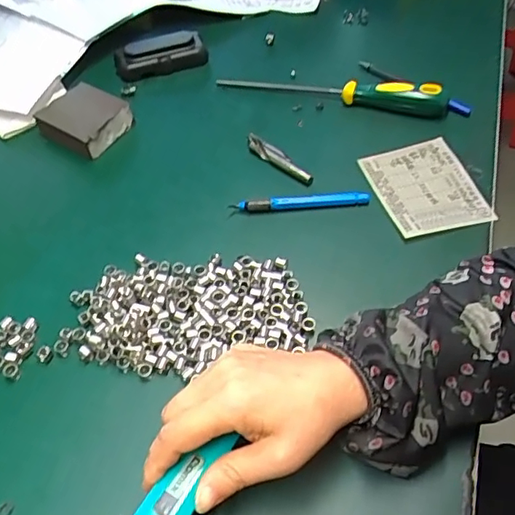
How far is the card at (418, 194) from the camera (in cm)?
48.7
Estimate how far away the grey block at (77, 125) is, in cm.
55.4
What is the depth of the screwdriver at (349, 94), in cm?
54.6
